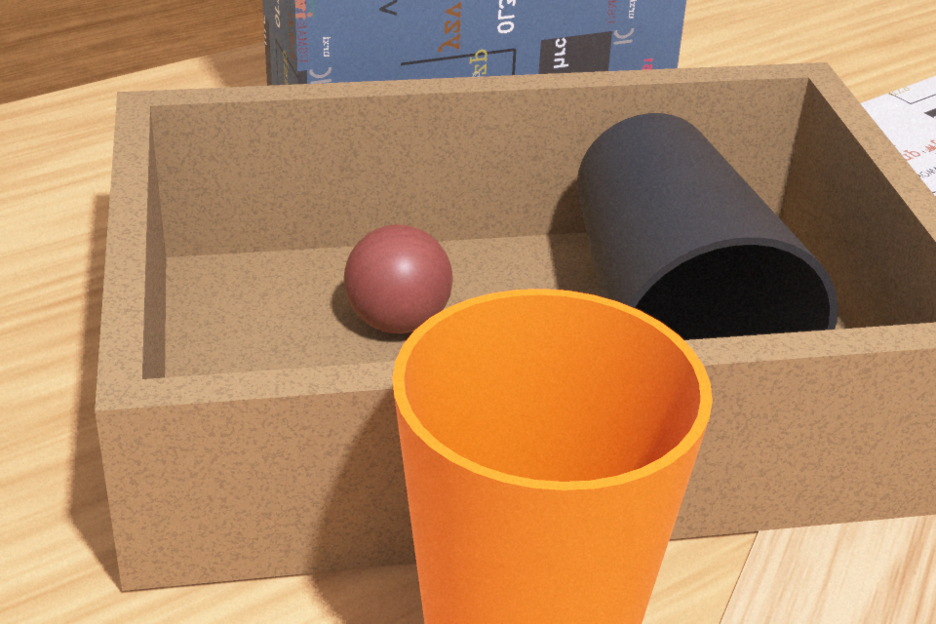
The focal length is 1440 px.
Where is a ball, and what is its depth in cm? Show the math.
Pixel: (398, 278)
Edge pixels: (353, 309), (441, 246)
Size in the image = √((441 - 353)² + (309 - 246)²) = 108 px
True size ≈ 4.2 cm
Depth = focal length · true size / size in the image = 1440 · 4.2 / 108 = 56.0 cm
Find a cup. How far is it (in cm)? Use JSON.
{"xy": [682, 214], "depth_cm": 50.6}
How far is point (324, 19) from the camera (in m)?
0.613
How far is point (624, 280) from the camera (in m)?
0.505
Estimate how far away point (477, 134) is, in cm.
59.8
